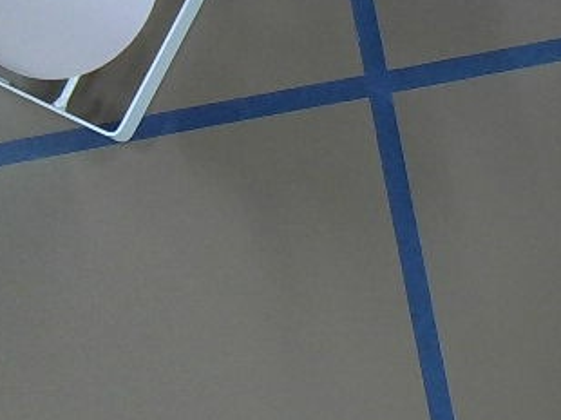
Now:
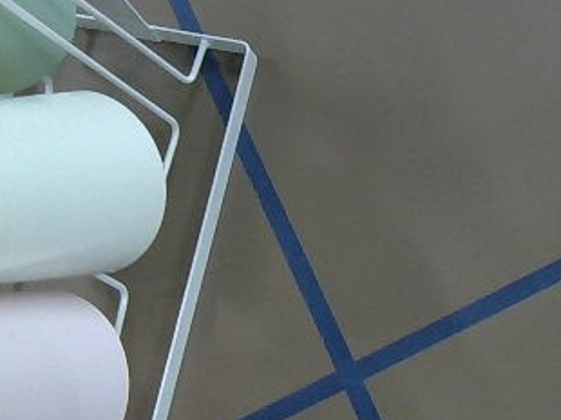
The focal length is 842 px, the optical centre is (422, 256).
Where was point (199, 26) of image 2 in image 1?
out of view
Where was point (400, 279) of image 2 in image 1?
out of view
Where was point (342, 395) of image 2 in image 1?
[365, 102]
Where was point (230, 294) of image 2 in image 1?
out of view
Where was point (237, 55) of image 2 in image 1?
out of view
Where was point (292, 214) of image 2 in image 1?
out of view
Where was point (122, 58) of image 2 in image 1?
out of view
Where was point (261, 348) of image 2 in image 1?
[288, 28]
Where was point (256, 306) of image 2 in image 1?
out of view
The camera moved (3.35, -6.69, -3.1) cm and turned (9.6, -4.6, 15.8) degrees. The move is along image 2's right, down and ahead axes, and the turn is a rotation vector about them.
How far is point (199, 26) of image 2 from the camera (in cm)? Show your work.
In image 1: out of view, so can't triangulate
Depth by eye ≈ 45.0 cm
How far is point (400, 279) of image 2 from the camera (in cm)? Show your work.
In image 1: out of view, so can't triangulate
Depth by eye ≈ 41.2 cm
